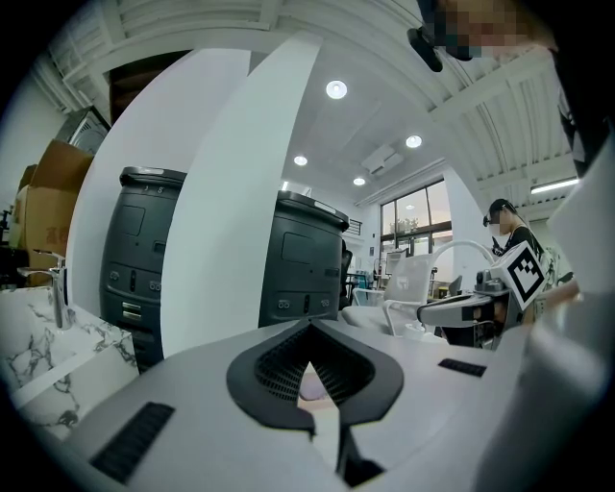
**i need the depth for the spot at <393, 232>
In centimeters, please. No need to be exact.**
568 centimeters

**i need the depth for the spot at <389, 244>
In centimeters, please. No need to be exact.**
586 centimeters

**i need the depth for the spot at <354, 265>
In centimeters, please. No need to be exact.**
662 centimeters

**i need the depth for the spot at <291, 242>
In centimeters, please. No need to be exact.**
63 centimeters

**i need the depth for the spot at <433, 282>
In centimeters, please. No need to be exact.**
333 centimeters

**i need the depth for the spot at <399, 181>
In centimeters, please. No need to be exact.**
489 centimeters

